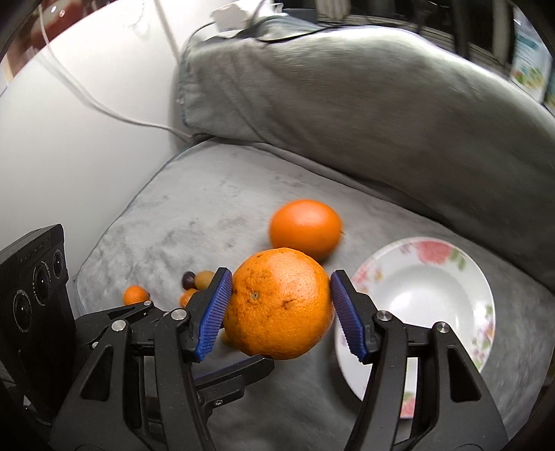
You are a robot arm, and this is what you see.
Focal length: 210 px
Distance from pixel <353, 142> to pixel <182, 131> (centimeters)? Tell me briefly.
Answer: About 36cm apart.
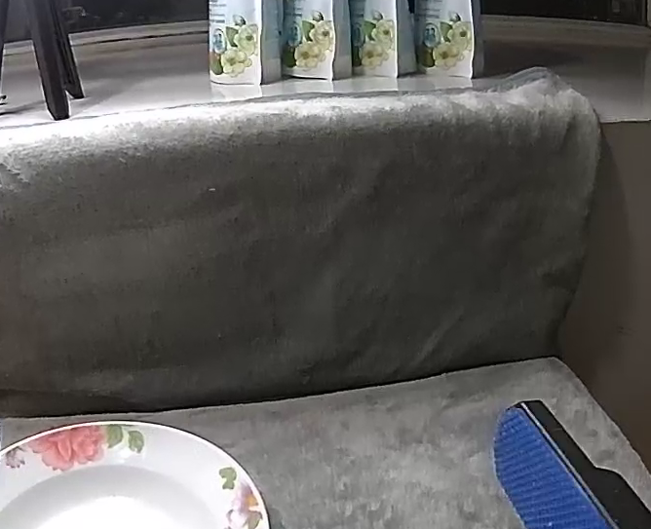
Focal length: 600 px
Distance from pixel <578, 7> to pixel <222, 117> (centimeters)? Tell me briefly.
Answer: About 112cm apart.
